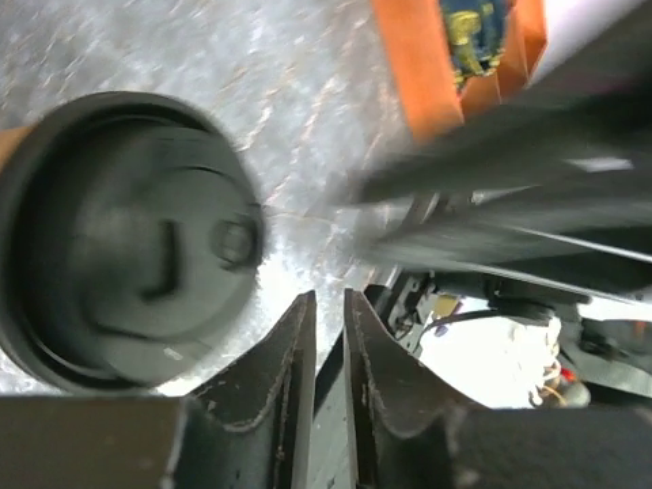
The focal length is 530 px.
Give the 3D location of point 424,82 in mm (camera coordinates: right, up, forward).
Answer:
(78, 129, 421)

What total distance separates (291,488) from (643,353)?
4.647 m

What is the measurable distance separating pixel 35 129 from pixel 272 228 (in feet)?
0.692

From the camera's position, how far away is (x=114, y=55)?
0.235 metres

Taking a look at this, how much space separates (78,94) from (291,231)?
16.2 centimetres

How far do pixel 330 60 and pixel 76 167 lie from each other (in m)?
0.268

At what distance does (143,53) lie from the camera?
0.247 meters

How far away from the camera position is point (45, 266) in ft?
0.405

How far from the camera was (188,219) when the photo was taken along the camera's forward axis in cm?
15.0

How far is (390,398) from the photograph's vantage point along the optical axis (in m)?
0.078

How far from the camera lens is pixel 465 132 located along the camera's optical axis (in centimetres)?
11.1

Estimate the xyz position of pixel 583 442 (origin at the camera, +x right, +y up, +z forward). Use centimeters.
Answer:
(1.6, -1.2, 3.2)

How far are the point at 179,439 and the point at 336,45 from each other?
36.2 cm

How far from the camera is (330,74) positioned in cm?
36.5

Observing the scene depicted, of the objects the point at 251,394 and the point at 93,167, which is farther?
the point at 93,167

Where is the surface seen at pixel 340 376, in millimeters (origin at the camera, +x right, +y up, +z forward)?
(11, -105, 426)

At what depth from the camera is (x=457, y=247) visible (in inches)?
4.50

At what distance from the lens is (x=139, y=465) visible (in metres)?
0.032

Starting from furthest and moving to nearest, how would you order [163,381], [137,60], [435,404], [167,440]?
[137,60] > [163,381] > [435,404] > [167,440]

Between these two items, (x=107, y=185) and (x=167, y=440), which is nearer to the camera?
(x=167, y=440)

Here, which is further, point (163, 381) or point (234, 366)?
point (163, 381)

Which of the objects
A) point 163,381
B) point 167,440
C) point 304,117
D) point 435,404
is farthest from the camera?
point 304,117

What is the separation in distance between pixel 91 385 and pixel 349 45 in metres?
0.306
